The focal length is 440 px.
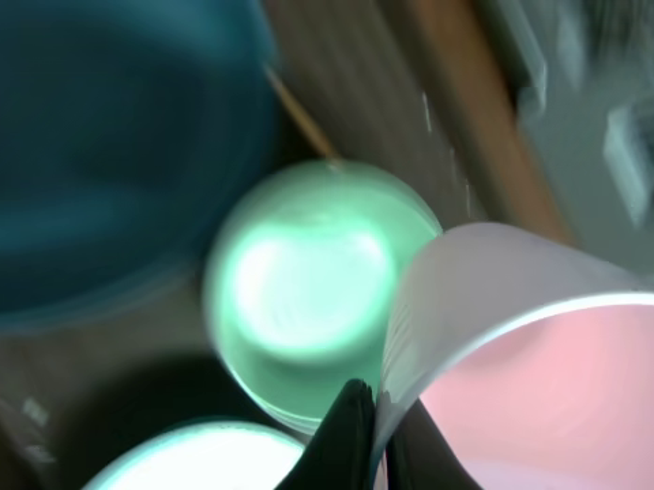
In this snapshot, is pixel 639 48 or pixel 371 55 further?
pixel 371 55

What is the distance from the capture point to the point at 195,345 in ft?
0.764

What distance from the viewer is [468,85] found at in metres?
0.298

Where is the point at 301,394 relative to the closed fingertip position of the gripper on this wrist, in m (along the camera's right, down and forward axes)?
(-0.021, 0.042, 0.131)

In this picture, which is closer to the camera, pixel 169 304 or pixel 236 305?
pixel 236 305

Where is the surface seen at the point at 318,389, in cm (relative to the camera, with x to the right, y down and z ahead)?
(-0.4, 7.7, 23.6)

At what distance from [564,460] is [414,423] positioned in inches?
2.63

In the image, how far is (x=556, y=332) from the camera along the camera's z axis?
118mm

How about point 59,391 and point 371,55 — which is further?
point 371,55

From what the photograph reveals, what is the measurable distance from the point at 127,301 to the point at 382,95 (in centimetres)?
18.5

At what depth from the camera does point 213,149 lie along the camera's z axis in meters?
0.230

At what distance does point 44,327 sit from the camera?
0.704ft

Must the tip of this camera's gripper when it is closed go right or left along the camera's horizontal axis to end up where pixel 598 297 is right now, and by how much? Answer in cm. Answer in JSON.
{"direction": "right", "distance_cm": 2.9}

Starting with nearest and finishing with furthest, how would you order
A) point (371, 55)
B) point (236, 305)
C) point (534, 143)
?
1. point (236, 305)
2. point (371, 55)
3. point (534, 143)

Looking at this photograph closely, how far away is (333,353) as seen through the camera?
25.1 centimetres

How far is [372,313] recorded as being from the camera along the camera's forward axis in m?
0.259

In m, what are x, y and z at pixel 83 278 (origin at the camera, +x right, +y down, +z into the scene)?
(-0.104, 0.014, 0.200)

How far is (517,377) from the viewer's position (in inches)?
4.89

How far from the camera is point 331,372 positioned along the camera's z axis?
0.249 meters

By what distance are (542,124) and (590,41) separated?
59 mm

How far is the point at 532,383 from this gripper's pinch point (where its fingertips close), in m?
0.057

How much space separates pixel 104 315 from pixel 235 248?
81mm

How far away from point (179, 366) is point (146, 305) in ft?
0.114

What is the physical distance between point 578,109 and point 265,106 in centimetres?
19.1

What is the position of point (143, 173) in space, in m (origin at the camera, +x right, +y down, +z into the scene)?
(-0.090, -0.035, 0.229)

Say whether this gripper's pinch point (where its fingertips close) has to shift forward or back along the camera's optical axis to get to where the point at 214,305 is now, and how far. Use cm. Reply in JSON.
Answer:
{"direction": "forward", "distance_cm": 9.4}

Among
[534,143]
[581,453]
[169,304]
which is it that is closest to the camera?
[581,453]
